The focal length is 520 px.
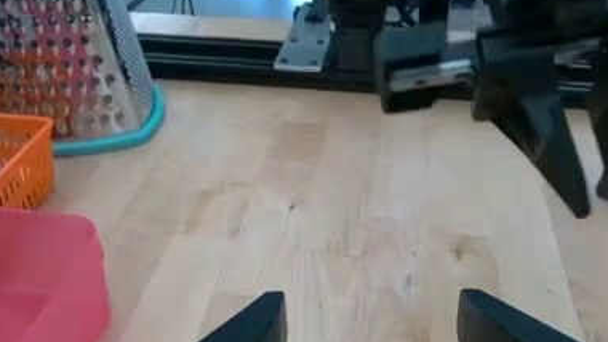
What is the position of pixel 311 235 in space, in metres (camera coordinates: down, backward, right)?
(0.048, -0.376, 0.006)

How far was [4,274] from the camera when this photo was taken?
13.27 inches

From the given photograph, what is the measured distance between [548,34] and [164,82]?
1.399 feet

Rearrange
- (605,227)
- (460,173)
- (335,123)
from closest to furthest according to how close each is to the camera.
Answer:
1. (605,227)
2. (460,173)
3. (335,123)

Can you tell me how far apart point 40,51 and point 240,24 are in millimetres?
280

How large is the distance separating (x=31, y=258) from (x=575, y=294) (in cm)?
34.8

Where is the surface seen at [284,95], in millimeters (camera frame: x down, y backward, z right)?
(-77, -545, -20)

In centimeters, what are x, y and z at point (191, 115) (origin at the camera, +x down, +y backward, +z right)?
(-5.3, -51.6, -10.9)

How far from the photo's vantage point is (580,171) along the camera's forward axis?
0.22 meters

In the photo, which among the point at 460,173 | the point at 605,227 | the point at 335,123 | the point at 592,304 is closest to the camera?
the point at 592,304

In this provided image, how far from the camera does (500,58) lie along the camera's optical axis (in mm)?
227

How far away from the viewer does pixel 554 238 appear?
1.205 feet

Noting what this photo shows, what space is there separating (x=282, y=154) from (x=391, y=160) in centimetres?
9.5

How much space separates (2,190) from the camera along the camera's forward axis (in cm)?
35.5

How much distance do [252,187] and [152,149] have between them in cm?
10.8

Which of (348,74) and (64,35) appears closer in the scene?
(64,35)

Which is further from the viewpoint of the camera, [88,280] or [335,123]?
[335,123]

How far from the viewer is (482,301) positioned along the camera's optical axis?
0.10m

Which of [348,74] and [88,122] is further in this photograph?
[348,74]

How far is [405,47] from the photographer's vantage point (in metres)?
0.24

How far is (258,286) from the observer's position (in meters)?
0.34

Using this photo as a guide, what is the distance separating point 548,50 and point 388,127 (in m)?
0.27

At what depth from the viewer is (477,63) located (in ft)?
0.79
